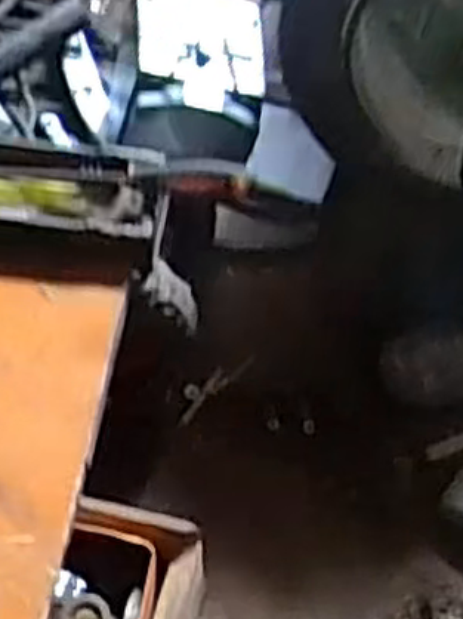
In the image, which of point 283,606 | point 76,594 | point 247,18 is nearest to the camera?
point 76,594

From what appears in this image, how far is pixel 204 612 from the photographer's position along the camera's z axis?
2.205 ft

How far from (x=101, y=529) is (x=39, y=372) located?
4.18 inches

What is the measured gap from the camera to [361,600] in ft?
2.223

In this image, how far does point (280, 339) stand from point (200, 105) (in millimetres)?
180

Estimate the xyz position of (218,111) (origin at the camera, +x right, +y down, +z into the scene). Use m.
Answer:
(-0.009, -0.138, 0.728)

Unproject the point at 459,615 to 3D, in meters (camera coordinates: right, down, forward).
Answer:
(0.158, 0.211, 0.668)

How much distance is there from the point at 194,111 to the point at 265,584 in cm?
33.7

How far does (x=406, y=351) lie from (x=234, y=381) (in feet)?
0.436

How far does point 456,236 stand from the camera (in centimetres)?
67.2

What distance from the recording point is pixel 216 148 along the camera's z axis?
73.5cm

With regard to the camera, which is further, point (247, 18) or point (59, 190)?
point (247, 18)

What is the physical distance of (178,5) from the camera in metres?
0.736

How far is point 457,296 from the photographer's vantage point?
0.674 metres

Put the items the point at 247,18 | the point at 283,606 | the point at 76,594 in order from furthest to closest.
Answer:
the point at 247,18
the point at 283,606
the point at 76,594

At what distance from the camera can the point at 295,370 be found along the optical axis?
75.9 centimetres

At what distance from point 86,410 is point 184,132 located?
10.24 inches

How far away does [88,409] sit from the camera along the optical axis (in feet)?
1.815

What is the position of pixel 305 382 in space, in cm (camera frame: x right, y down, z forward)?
(5.6, 5.6, 75.5)

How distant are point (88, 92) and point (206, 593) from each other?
422mm

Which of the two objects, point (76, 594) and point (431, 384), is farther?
point (431, 384)

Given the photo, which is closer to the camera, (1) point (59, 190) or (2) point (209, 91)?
(1) point (59, 190)

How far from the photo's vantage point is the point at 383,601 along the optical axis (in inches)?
26.66
